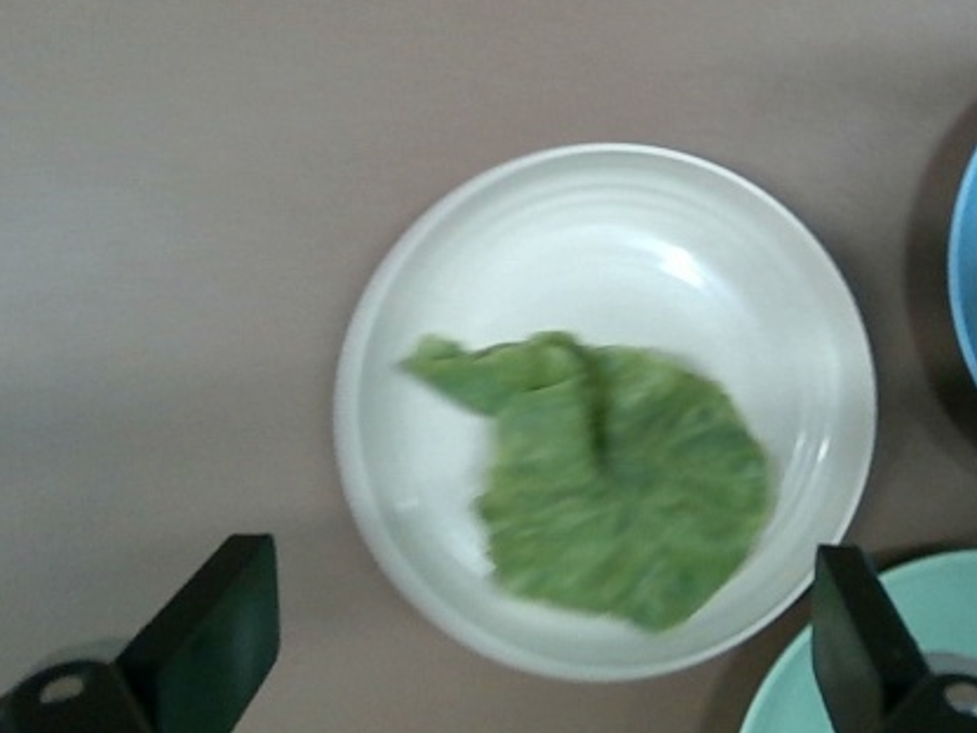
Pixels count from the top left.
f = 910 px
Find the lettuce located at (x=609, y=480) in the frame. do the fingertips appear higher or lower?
lower
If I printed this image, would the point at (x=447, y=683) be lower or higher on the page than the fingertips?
lower
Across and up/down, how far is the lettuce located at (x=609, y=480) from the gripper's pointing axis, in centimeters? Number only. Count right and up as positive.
[1.2, -4.2]
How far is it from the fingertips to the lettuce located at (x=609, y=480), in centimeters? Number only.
17.9
